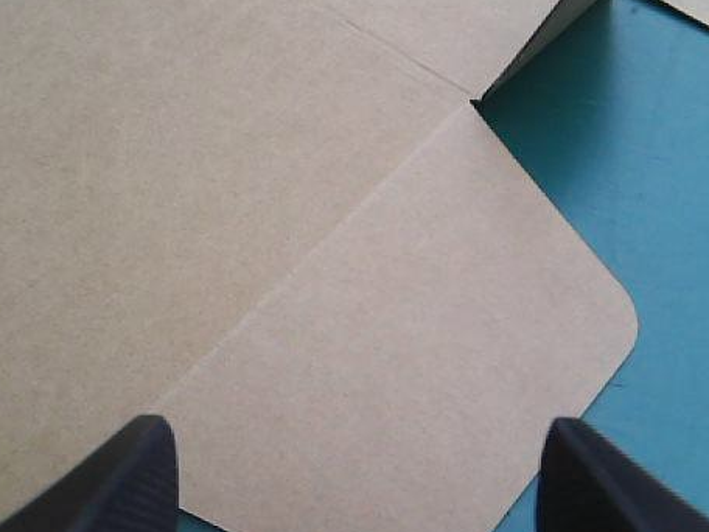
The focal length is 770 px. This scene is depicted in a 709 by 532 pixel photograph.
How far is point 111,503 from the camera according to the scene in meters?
0.09

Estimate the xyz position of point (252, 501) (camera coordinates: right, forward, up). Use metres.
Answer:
(-0.029, 0.221, -0.068)

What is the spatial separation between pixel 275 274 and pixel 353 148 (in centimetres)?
5.7

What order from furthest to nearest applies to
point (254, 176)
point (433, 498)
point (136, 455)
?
point (254, 176) > point (433, 498) > point (136, 455)

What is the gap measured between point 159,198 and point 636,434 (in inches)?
6.78

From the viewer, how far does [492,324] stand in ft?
0.79

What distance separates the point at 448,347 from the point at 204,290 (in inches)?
3.21

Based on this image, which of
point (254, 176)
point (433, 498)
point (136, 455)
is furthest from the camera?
point (254, 176)

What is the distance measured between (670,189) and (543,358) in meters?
0.09

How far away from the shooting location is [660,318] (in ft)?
0.81

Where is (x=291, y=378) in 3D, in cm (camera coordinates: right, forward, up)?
(-1.9, 23.5, -3.5)

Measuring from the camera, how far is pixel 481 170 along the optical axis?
276 millimetres

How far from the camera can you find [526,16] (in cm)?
31.8

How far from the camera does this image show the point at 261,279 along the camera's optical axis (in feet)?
0.83

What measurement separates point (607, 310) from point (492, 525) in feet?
0.26

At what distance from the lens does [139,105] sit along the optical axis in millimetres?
285

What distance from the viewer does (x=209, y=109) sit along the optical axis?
28.4 centimetres

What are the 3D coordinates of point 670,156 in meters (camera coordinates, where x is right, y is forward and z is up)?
(0.114, 0.281, 0.040)

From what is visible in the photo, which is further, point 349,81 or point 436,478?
point 349,81

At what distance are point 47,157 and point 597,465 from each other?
0.762 ft

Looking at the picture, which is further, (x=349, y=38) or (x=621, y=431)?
(x=349, y=38)

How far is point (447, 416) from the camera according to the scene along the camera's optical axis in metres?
0.23

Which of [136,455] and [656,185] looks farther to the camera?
[656,185]
